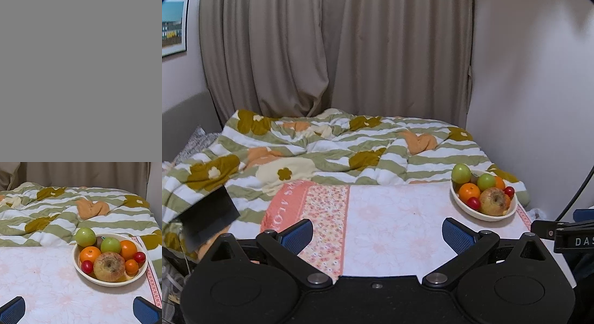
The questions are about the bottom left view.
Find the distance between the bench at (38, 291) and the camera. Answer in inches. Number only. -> 16.0
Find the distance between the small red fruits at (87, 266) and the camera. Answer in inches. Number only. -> 15.9
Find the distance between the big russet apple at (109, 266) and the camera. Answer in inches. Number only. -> 14.8
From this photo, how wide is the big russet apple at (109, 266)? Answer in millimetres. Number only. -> 71
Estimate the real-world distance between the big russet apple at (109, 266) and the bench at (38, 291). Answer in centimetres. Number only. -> 17.6
